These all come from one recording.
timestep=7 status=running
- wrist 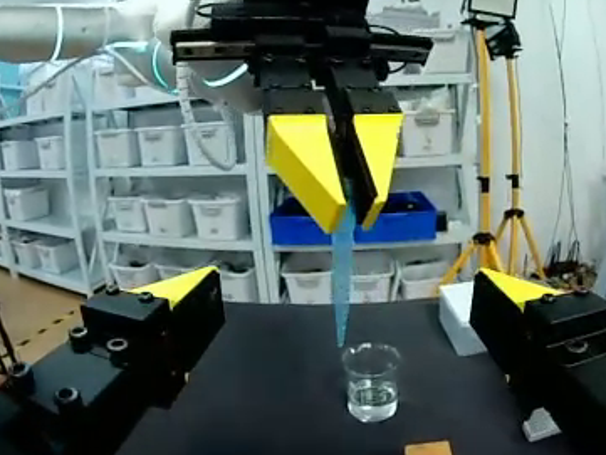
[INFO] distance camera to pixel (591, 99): 1.8m.
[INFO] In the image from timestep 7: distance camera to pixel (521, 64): 1.9m.
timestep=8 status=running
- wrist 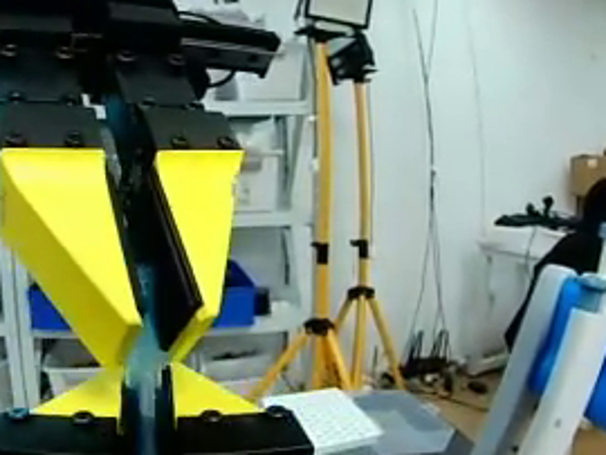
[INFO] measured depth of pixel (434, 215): 2.6m.
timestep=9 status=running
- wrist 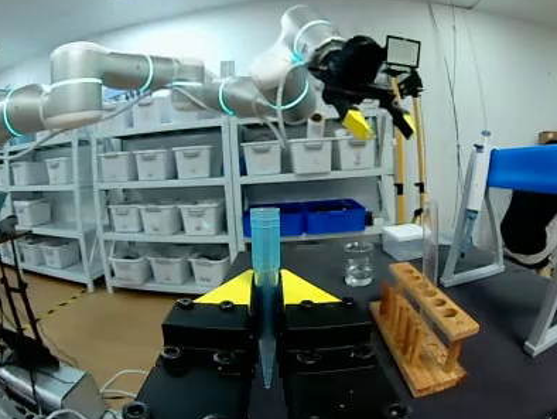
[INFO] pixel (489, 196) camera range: 0.5m.
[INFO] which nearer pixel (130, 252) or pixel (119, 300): Pixel (119, 300).
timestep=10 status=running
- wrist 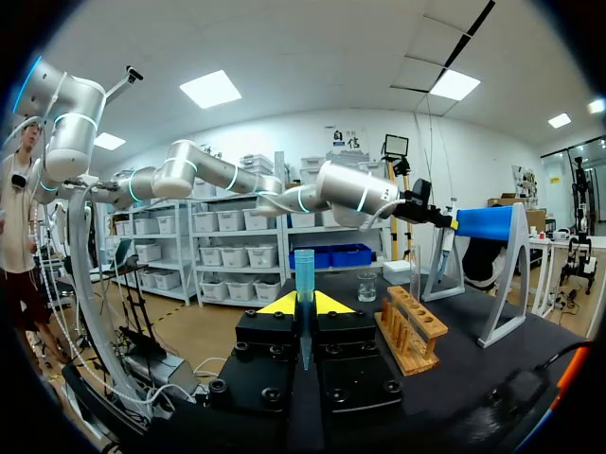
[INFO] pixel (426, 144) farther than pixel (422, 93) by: 0.5m.
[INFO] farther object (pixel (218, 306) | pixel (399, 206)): Pixel (218, 306).
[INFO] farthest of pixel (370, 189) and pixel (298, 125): Pixel (298, 125).
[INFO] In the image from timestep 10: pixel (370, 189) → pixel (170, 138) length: 3.7m.
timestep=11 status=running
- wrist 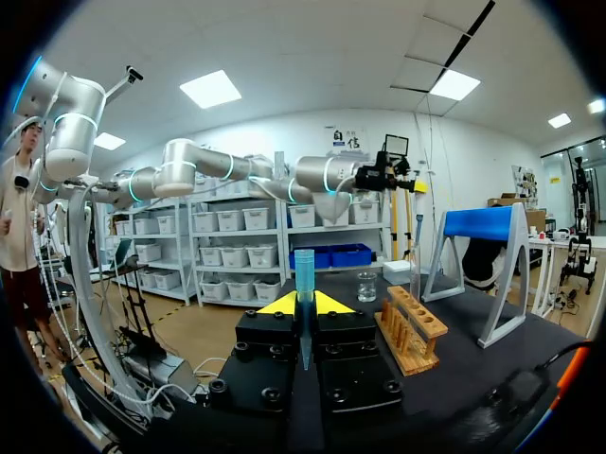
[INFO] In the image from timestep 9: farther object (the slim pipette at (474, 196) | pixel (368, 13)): Pixel (368, 13).
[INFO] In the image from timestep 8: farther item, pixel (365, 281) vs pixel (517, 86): Pixel (517, 86).
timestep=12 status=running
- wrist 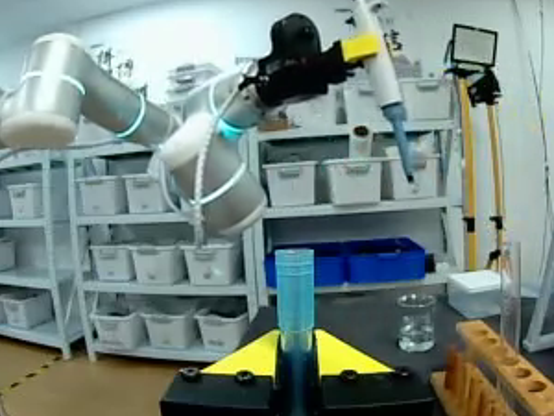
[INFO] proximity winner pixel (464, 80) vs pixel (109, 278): Pixel (464, 80).
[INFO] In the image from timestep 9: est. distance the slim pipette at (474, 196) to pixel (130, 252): 2.7m.
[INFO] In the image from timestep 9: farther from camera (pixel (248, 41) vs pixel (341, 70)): Pixel (248, 41).
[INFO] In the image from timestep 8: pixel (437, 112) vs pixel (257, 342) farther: Pixel (437, 112).
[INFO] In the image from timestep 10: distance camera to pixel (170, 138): 2.7m.
